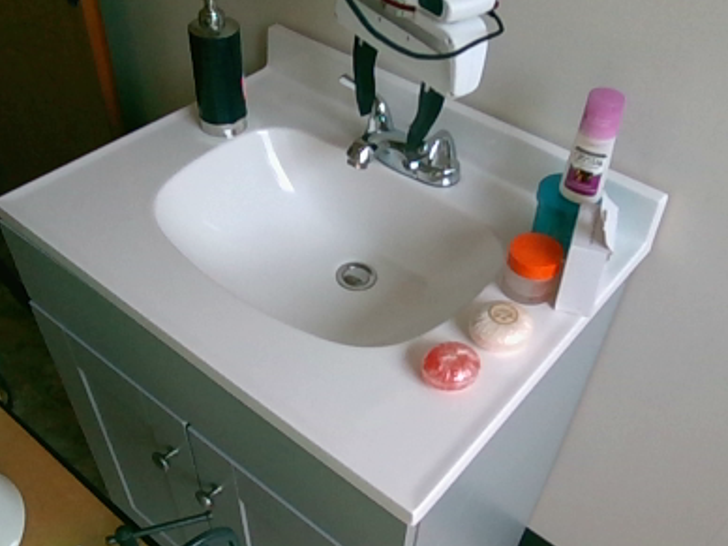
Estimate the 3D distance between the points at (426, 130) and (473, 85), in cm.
9.3
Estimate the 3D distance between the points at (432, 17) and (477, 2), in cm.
4.4
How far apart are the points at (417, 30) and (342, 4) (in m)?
0.114
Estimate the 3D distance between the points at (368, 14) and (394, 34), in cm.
4.3
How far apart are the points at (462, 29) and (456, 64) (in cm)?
3.3
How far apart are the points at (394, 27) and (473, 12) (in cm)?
10.1
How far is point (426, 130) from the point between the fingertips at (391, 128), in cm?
5.8
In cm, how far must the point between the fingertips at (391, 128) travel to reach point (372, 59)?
8.0
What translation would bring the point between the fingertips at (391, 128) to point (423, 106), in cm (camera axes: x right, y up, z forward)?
3.1, 0.6, -7.4
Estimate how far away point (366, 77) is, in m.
0.834
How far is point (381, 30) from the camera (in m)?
0.770
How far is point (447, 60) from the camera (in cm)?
71.7
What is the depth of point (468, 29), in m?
0.690
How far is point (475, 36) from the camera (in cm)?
69.7
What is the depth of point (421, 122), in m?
0.793
